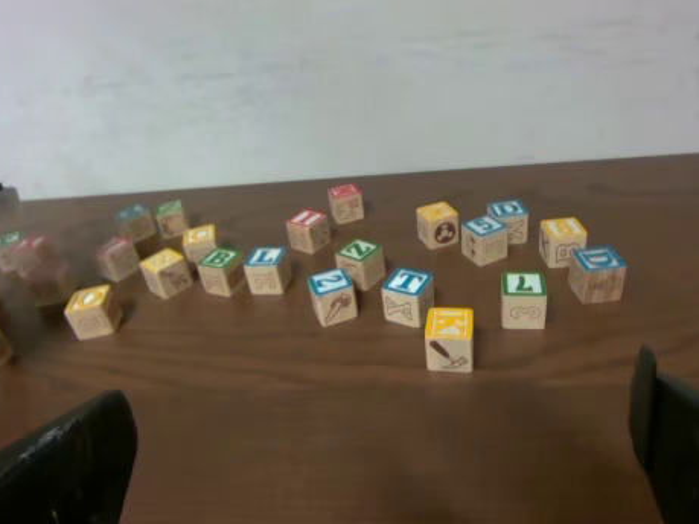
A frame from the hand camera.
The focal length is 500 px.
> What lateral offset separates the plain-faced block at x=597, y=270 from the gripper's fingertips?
16.1 cm to the right.
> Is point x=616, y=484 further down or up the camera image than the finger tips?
Down.
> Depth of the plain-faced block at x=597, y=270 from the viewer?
35.2 cm.
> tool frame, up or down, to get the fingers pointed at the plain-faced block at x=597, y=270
Down.
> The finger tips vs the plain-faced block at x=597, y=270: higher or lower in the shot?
Lower.
